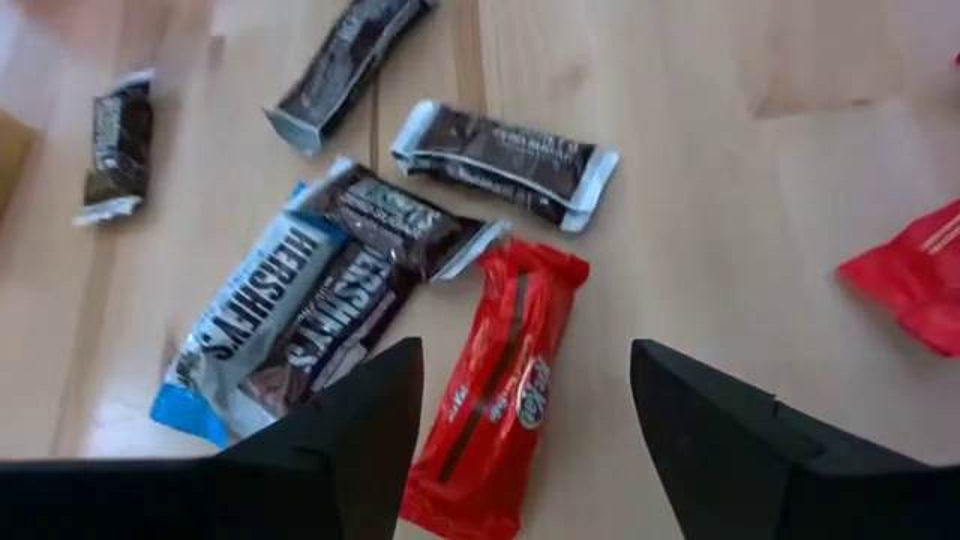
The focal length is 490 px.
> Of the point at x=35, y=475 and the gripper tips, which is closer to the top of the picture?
The gripper tips are closer to the top edge than the point at x=35, y=475.
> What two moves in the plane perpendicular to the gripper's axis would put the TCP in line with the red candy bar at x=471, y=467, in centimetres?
The gripper should go 1.3 cm left and 3.6 cm down.
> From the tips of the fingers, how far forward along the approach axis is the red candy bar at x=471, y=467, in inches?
About 0.2 in along the axis.
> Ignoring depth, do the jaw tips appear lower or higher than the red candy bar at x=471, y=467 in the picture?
In the picture, the jaw tips appear higher than the red candy bar at x=471, y=467.
